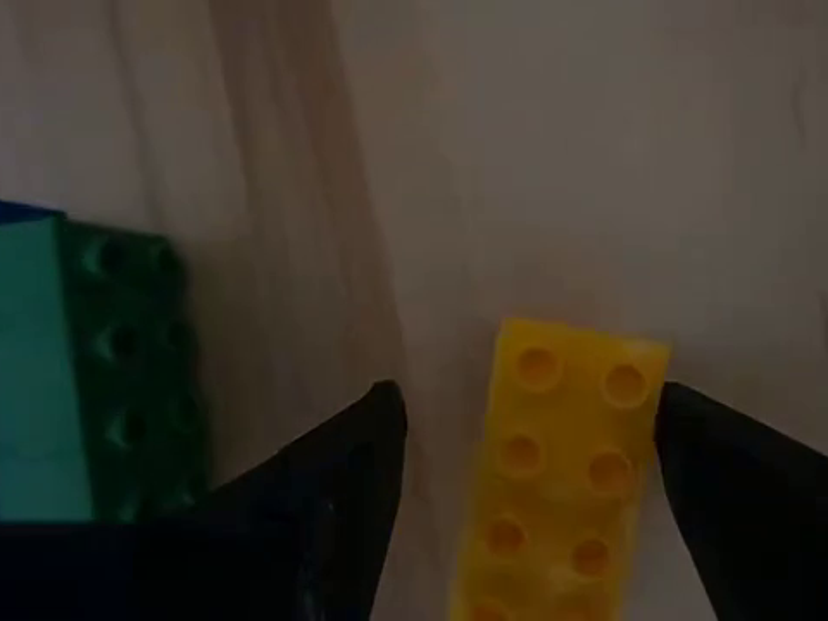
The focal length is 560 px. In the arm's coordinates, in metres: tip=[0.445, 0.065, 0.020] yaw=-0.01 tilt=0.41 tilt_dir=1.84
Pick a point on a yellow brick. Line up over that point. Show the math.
Yellow brick: pixel (563, 466)
Going straight down, the gripper lands at: (540, 412)
Offset right in the picture: about 0.004 m
Offset up in the picture: about -0.009 m
Picture right, in the arm's axes = (cos(yaw), sin(yaw)) = (cos(-0.01), sin(-0.01)) = (1.000, -0.010)
Picture up, in the arm's axes = (-sin(yaw), cos(yaw)) = (0.010, 1.000)
Move = offset right * picture right + offset up * picture up = 0.004 * (1.000, -0.010) + (-0.009) * (0.010, 1.000) = (0.004, -0.009) m
New position = tip + move = (0.445, 0.065) + (0.004, -0.009) = (0.449, 0.056) m
Distance to move = sqrt(0.004^2 + (-0.009)^2) = 0.010 m
Lined up before the move (within 0.02 m)? 0.010 < 0.02, so yes
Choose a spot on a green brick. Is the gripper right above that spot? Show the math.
Green brick: pixel (97, 380)
Going straight down, the gripper lands at: (540, 412)
Offset right in the picture: about -0.084 m
Offset up in the picture: about 0.007 m
Picture right, in the arm's axes = (cos(yaw), sin(yaw)) = (cos(-0.01), sin(-0.01)) = (1.000, -0.010)
Picture up, in the arm's axes = (-sin(yaw), cos(yaw)) = (0.010, 1.000)
Move = offset right * picture right + offset up * picture up = -0.084 * (1.000, -0.010) + 0.007 * (0.010, 1.000) = (-0.084, 0.008) m
New position = tip + move = (0.445, 0.065) + (-0.084, 0.008) = (0.361, 0.073) m
Distance to move = sqrt((-0.084)^2 + 0.008^2) = 0.084 m
Lined up (within 0.02 m)? 0.084 >= 0.02, so no
